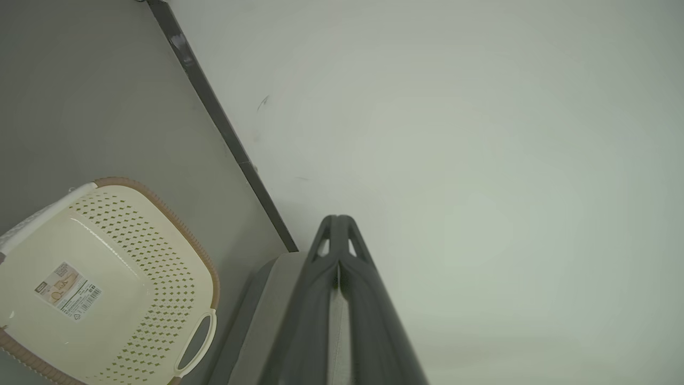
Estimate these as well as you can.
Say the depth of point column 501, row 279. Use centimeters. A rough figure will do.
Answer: Roughly 104 cm
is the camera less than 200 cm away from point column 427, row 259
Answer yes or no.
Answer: Yes
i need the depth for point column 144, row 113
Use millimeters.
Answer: Roughly 577 mm
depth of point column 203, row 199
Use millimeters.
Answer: Roughly 710 mm
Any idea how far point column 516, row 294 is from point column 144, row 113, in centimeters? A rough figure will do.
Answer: Roughly 142 cm
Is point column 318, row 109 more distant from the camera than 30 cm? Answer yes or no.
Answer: Yes
